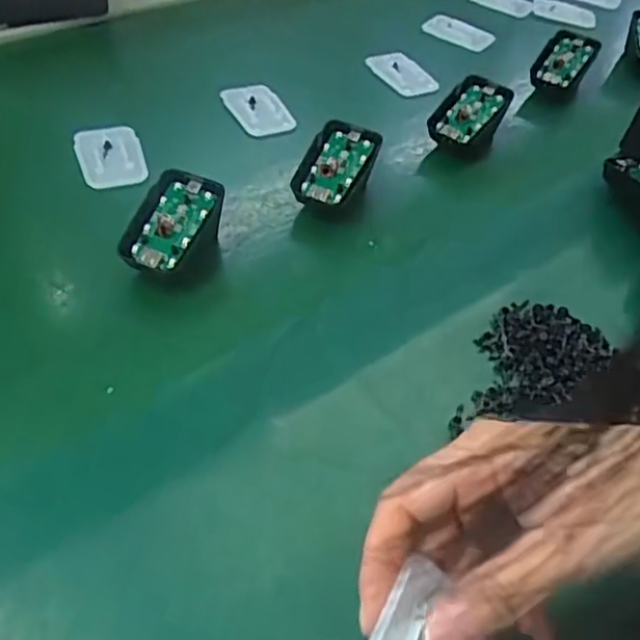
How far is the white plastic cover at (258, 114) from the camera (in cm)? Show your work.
Edge pixels: (219, 93), (296, 126)
Real span ≈ 6.8 cm
Span in pixels = √((296 - 219)² + (126 - 93)²) = 84 px
Focal length ≈ 670 px
Distance from the camera = focal length · real span / span in pixels = 670 · 6.8 / 84 = 54.2 cm
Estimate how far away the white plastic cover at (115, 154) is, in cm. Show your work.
Edge pixels: (77, 163), (143, 153)
Real span ≈ 4.8 cm
Span in pixels = √((143 - 77)² + (163 - 153)²) = 67 px
Distance from the camera = focal length · real span / span in pixels = 670 · 4.8 / 67 = 48.0 cm
